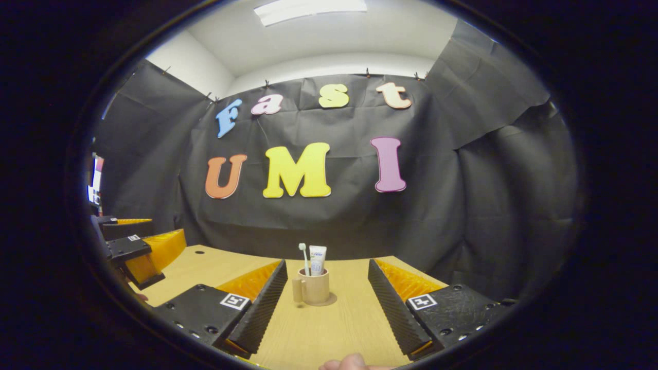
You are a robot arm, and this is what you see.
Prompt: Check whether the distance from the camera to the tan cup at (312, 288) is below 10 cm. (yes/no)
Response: No

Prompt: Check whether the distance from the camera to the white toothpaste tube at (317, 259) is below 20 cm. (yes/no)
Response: No

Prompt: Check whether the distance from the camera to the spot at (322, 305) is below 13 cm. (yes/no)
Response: No

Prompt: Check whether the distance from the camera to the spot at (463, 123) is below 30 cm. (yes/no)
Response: No

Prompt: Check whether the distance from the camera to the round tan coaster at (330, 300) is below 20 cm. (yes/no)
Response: No

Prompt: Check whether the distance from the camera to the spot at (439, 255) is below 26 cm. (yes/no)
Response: No

